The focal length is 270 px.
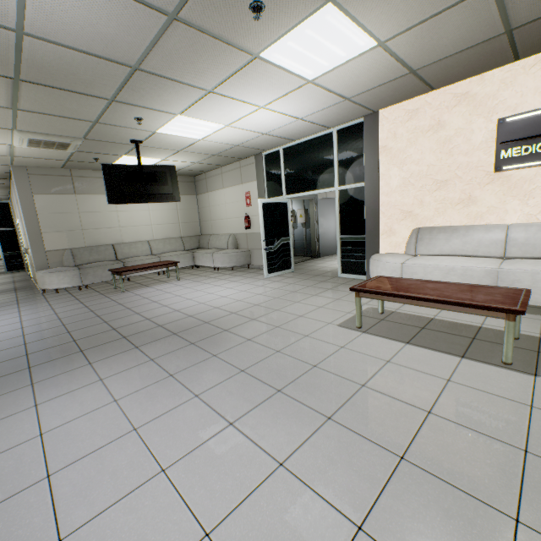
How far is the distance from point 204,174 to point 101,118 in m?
5.35

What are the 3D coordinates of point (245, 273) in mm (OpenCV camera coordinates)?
(-721, 85, 7816)

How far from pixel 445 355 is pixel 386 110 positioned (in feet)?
14.7

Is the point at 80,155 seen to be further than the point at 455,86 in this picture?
Yes

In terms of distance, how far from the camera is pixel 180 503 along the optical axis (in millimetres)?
1422

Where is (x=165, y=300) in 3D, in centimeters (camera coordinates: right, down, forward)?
(-215, 61, 553)

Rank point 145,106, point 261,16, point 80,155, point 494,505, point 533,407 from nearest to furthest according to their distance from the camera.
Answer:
point 494,505 < point 533,407 < point 261,16 < point 145,106 < point 80,155

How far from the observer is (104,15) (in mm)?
2359

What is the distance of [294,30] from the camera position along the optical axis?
8.96 feet

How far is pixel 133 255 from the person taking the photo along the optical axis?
8625mm

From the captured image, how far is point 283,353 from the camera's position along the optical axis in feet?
9.61

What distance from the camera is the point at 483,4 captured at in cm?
258

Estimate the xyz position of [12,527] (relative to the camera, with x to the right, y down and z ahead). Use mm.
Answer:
(-1308, 1299, 1370)

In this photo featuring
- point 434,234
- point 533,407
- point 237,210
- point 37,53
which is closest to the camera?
point 533,407

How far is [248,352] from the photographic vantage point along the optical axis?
3.01m

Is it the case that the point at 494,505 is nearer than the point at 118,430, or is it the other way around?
the point at 494,505

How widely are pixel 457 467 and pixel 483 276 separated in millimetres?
3007

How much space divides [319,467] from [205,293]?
4622 millimetres

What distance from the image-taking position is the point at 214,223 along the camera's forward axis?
32.1 feet

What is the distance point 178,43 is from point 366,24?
6.29 ft

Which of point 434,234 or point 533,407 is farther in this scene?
point 434,234

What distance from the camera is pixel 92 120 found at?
448 cm

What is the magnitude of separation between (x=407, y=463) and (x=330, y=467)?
0.44 metres
